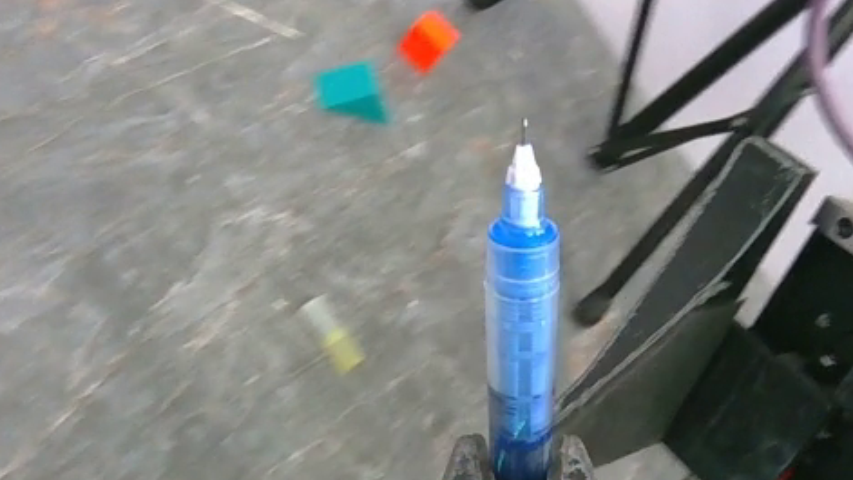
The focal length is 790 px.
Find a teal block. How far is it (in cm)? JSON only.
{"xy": [350, 96], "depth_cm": 45.7}
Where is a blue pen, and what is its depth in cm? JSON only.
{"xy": [520, 238], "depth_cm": 9.7}
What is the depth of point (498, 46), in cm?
60.3
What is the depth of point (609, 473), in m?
0.489
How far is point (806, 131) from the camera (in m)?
0.687
